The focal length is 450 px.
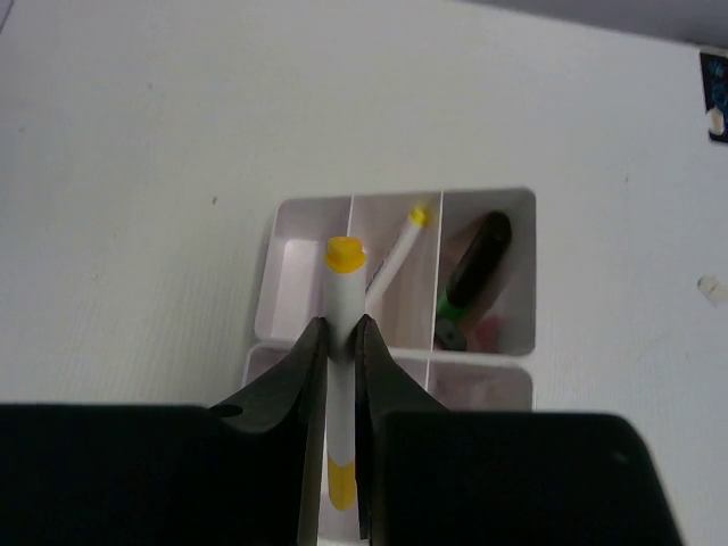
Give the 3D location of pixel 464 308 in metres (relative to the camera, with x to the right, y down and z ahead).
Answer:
(0.070, 0.020, 0.311)

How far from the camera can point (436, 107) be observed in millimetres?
407

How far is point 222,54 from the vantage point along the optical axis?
0.395m

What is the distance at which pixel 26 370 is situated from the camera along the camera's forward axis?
1.019ft

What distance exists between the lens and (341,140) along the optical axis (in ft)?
1.267

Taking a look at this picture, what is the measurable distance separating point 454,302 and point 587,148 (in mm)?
225

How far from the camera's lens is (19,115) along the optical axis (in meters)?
0.359

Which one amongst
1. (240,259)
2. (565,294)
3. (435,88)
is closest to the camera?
(240,259)

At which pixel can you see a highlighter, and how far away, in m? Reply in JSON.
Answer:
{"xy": [477, 256], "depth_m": 0.281}

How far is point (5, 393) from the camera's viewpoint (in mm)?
305

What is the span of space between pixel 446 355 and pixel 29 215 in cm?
33.1

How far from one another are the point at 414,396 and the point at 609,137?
43.3 centimetres

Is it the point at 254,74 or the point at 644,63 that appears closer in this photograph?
the point at 254,74

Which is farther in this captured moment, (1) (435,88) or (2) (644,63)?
(2) (644,63)

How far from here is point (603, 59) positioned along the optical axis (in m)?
0.444

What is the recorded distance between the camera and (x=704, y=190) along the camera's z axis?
1.370 ft

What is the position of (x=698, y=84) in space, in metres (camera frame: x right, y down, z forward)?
(0.341, -0.199, 0.449)

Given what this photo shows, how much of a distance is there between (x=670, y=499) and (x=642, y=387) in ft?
0.280
